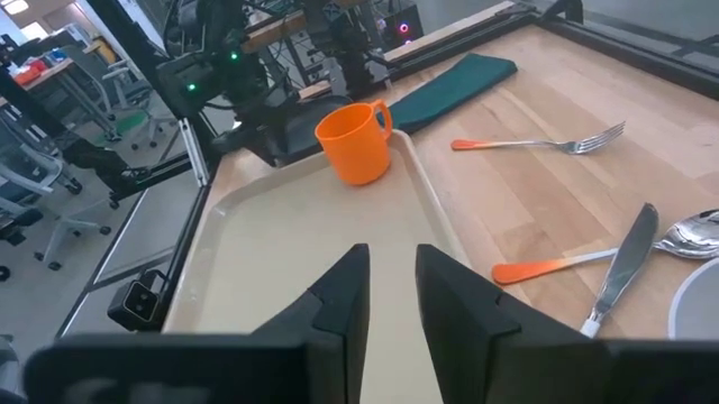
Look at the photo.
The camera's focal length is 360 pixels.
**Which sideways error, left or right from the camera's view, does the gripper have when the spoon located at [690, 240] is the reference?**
left

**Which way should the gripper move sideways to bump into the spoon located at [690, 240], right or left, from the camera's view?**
right

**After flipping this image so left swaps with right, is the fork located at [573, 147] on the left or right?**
left

